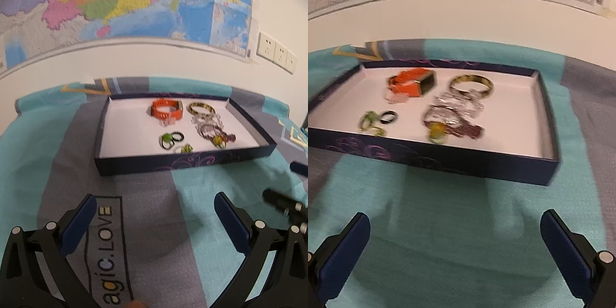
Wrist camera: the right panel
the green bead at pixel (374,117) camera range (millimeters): 230
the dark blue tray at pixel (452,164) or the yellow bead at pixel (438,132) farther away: yellow bead
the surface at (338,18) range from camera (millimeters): 348
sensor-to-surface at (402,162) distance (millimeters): 185
